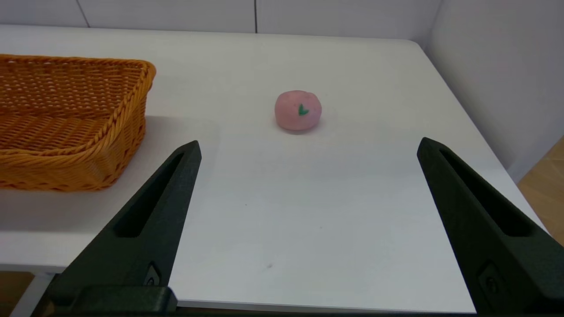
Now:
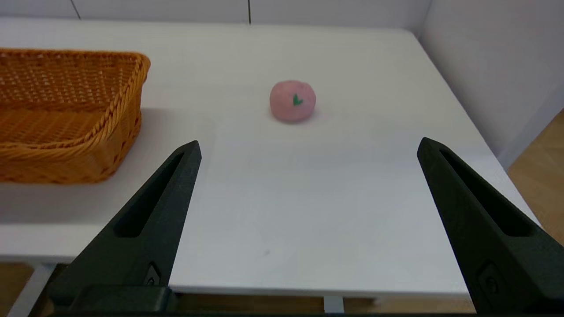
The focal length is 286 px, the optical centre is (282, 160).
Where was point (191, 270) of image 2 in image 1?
[191, 283]
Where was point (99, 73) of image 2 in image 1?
[105, 80]
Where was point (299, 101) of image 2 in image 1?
[305, 111]
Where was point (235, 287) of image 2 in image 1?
[236, 302]
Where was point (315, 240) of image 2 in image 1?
[319, 254]
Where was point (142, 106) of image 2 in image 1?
[147, 114]
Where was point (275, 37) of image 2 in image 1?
[281, 47]
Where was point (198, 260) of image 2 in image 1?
[199, 273]
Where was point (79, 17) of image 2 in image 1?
[88, 26]
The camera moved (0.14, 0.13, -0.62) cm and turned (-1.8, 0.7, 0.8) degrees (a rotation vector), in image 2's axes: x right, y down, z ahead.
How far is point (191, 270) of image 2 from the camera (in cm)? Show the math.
Same point in image 1: (191, 283)
Lens distortion: small
With the camera's turn undone = (191, 283) rotated by (1.8, -0.7, -0.8) degrees = (190, 274)
Shift in y = 274 − 270 = 4 px, too small to triangulate
Estimated depth ≈ 24.8 cm
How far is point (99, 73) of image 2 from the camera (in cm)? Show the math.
Same point in image 1: (105, 80)
Lens distortion: small
With the camera's turn undone = (105, 80) rotated by (1.8, -0.7, -0.8) degrees = (97, 72)
Shift in x = 97 − 99 = -2 px, too small to triangulate
Estimated depth ≈ 36.8 cm
